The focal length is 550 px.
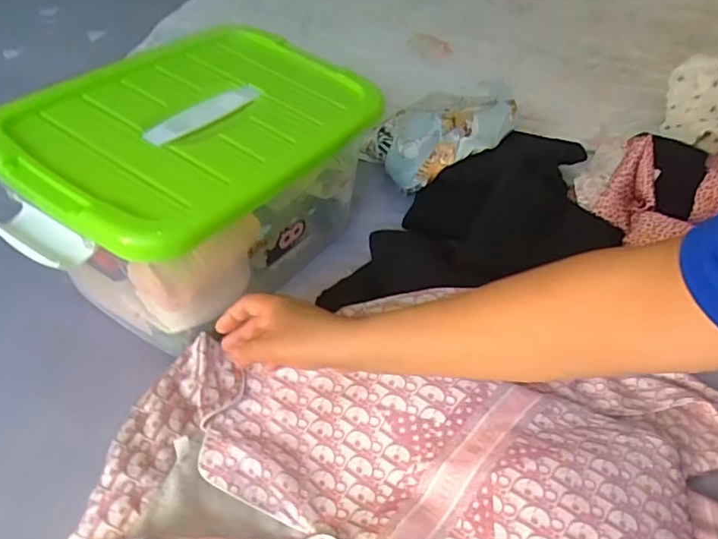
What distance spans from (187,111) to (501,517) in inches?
18.06

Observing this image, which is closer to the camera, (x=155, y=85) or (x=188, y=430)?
(x=188, y=430)

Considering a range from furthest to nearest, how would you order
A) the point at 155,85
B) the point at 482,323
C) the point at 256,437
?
the point at 155,85 > the point at 256,437 > the point at 482,323

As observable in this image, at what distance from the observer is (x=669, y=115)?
837 millimetres

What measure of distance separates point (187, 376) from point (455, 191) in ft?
1.26

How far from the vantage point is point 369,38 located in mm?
1036

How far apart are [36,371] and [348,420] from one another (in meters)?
0.30

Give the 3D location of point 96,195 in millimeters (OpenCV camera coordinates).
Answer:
(-202, -58, 450)

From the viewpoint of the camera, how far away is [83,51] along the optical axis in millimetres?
1006

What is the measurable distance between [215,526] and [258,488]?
1.63 inches

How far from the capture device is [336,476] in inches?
18.73

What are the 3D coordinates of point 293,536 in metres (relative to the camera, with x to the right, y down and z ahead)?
(-0.050, 0.212, 0.450)

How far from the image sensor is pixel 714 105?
31.78 inches

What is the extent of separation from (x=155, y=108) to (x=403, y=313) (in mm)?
316

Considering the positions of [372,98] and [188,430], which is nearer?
[188,430]

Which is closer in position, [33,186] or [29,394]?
[33,186]

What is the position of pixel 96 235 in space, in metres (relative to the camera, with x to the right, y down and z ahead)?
(-0.196, -0.026, 0.436)

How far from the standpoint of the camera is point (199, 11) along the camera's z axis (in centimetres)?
108.7

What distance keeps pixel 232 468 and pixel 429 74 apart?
0.73 meters

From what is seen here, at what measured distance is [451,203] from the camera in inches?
27.52

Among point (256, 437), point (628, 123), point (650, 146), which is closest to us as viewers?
point (256, 437)

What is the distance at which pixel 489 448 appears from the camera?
45.8 cm

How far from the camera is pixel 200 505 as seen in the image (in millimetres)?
461
